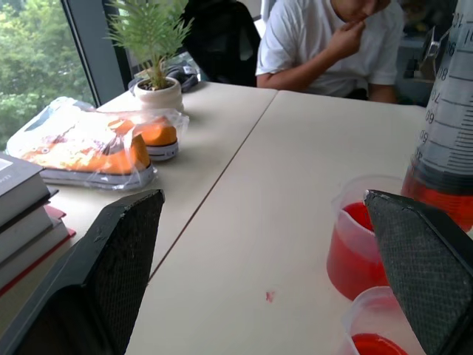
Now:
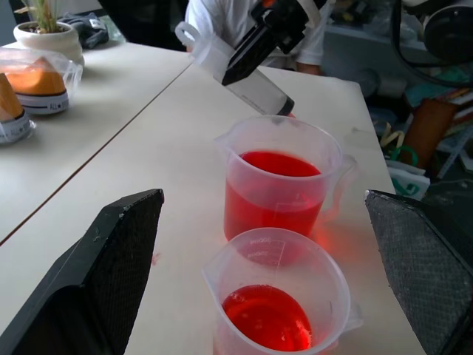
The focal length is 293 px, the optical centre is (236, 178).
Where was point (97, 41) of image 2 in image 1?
[189, 85]
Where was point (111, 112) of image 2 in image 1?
[213, 155]
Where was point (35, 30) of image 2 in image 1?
[148, 86]
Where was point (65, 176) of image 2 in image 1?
[187, 217]
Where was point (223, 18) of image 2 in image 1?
[296, 51]
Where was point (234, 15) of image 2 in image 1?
[307, 46]
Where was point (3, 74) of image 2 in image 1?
[140, 135]
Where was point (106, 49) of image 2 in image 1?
[197, 92]
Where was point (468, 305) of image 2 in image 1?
on the gripper
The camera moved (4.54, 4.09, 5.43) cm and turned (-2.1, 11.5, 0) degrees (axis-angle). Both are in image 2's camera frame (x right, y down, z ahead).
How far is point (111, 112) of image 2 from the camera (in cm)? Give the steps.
Match in image 1: (213, 155)
Lens distortion: small
Without the rotation = (213, 155) rotated by (2.1, -11.5, 0) degrees = (152, 143)
Parallax in x = 152 - 111 = 41 px
Pixels from centre = 152 - 236 = -84 px
Depth = (focal length * move right - pixels from centre * move ahead) / parallax = (293 * 4.54 - (-84) * 5.43) / 41 = (1330.22 - (-456.12)) / 41 = 1786.34 / 41 = 43.6 cm
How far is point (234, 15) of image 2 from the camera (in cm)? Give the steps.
Match in image 1: (307, 46)
Lens distortion: small
Without the rotation = (307, 46) rotated by (2.1, -11.5, 0) degrees = (248, 37)
Parallax in y = 37 - 15 = 22 px
Pixels from centre = 37 - 178 = -141 px
Depth = (focal length * move down - pixels from centre * move ahead) / parallax = (293 * 4.09 - (-141) * 5.43) / 22 = (1198.37 - (-765.63)) / 22 = 1964 / 22 = 89.3 cm
